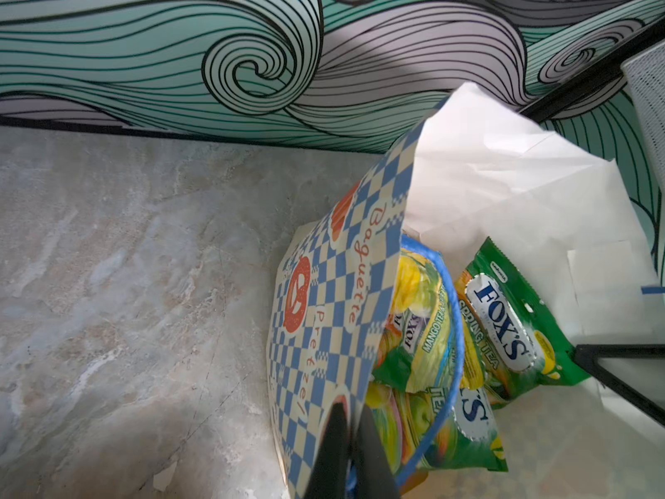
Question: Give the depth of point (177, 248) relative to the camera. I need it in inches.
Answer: About 11.9 inches.

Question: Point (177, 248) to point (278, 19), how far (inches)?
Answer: About 9.0 inches.

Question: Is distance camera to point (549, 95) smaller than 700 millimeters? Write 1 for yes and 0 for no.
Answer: 1

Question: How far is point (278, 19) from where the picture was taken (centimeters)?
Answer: About 26.3 centimeters.

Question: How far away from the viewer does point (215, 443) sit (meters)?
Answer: About 0.271 meters.

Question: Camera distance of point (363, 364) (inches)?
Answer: About 3.5 inches.

